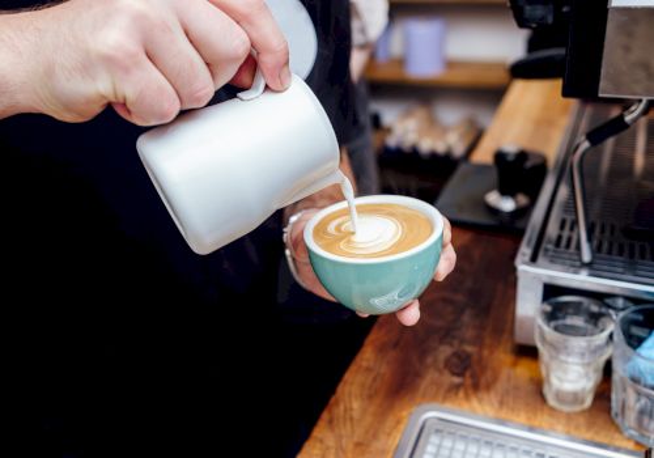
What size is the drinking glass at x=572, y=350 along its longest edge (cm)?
About 8.8 cm.
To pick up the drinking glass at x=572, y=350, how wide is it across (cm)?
About 5.5 cm.
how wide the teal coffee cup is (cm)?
About 8.3 cm.
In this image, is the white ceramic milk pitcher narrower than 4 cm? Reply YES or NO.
NO.
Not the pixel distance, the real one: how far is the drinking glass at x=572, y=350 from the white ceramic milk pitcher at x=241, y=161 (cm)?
About 30.6 cm.
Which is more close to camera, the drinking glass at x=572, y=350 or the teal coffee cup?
The teal coffee cup.
